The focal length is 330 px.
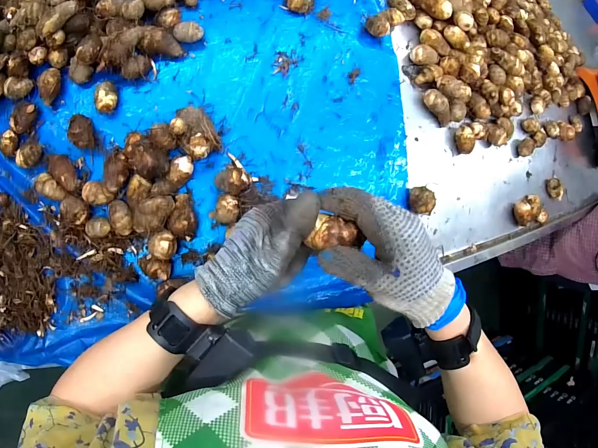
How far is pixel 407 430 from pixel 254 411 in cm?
11.0

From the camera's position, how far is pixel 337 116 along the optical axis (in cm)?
48.5

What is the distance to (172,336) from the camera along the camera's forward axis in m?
0.237

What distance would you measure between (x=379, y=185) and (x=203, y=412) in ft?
1.326

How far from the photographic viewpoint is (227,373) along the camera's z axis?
0.836 ft

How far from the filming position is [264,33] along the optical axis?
454mm

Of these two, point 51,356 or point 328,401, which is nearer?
point 328,401

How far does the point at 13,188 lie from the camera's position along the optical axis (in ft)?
1.215

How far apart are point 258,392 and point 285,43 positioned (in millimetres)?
474

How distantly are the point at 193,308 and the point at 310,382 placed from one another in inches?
4.39

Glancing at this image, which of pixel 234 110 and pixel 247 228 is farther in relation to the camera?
pixel 234 110

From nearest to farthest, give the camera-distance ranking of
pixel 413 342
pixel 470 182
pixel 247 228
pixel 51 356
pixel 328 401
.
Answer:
1. pixel 328 401
2. pixel 247 228
3. pixel 413 342
4. pixel 51 356
5. pixel 470 182

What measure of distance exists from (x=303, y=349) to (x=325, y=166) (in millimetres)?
273

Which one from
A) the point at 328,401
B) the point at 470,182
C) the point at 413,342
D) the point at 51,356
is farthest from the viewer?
the point at 470,182

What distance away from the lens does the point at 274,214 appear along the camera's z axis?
0.262 m

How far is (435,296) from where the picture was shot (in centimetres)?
25.4

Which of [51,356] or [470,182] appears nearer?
[51,356]

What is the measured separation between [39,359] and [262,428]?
425mm

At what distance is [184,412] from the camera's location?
19.3 cm

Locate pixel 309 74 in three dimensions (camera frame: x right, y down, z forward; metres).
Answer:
(0.019, -0.229, 0.471)

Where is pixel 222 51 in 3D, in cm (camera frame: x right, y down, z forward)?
(-11.2, -26.4, 44.4)

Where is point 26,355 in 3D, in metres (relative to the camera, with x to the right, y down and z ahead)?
(-0.437, 0.211, 0.364)

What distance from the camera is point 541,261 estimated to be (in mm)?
705
